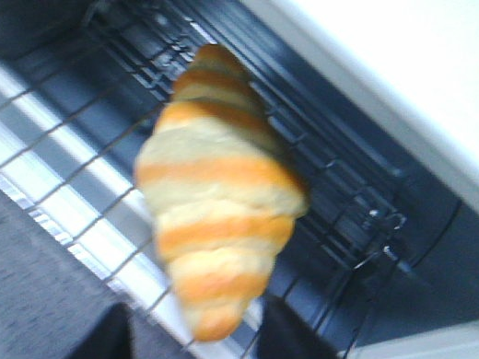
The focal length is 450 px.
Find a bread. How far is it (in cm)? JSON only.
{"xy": [225, 193], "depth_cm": 19.2}
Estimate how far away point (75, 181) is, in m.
0.253
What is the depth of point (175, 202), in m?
0.198
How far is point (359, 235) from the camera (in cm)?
31.6
